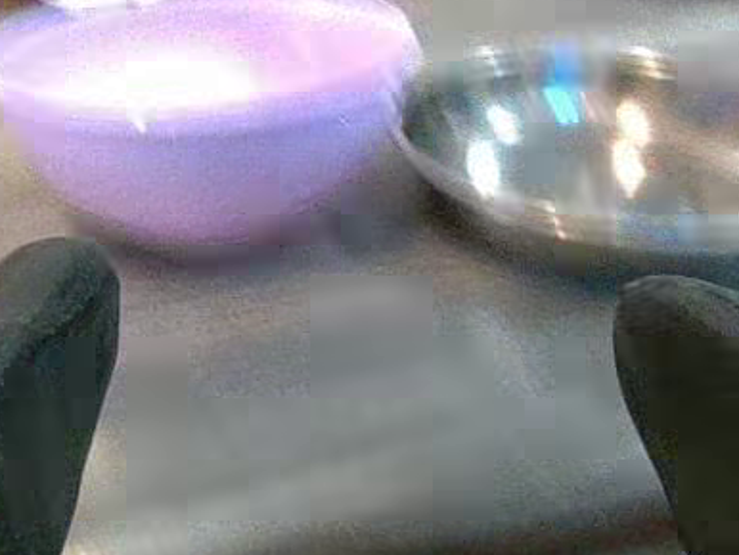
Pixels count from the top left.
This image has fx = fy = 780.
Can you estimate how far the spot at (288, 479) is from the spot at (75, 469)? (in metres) It comes to 0.105 metres.
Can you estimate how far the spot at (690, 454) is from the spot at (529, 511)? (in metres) It comes to 0.105 metres.
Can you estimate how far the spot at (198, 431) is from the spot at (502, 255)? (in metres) It comes to 0.119 metres.
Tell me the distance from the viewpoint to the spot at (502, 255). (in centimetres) Looks like 26.3 centimetres.
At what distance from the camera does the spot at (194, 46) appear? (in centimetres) Estimated at 31.4 centimetres.
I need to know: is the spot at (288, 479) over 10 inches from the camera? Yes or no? No.
